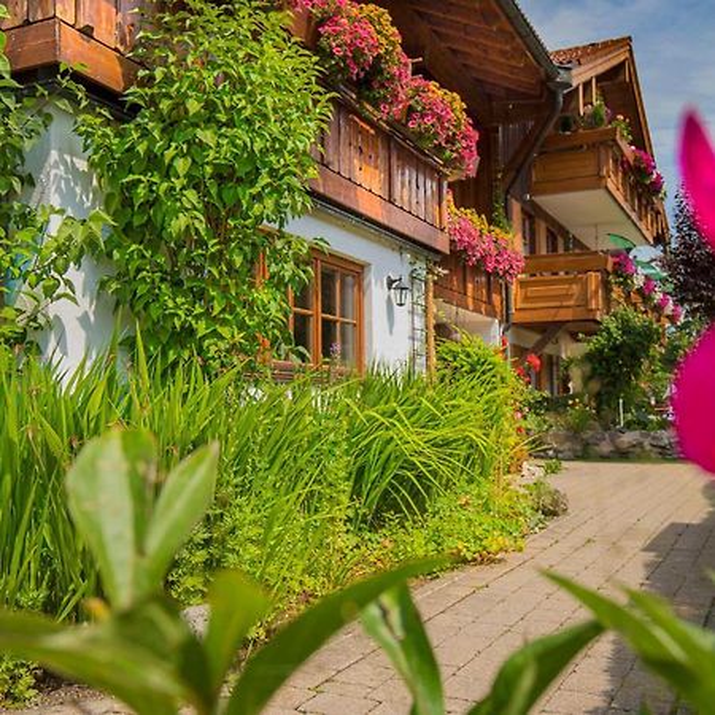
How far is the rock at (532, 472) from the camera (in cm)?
1057.4
